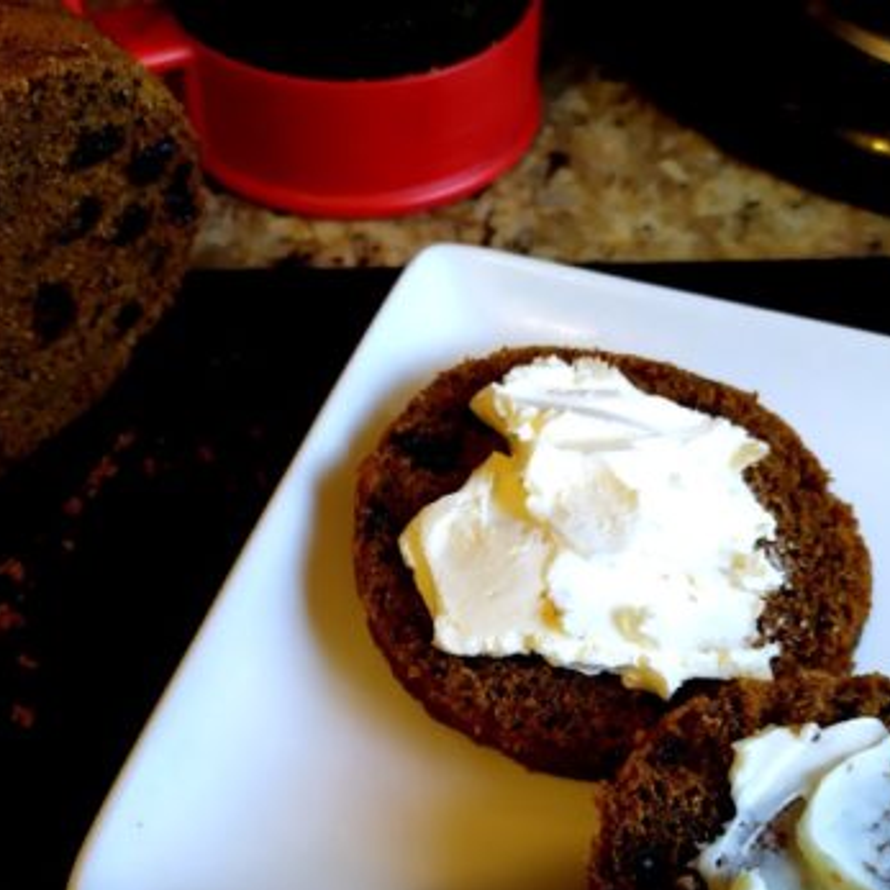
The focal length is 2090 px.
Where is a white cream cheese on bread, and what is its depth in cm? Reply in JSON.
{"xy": [601, 537], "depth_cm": 27.7}
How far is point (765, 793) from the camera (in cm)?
25.1
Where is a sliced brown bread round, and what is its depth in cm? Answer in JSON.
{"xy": [565, 696], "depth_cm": 27.5}
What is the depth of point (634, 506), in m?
0.279
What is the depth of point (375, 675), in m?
0.290
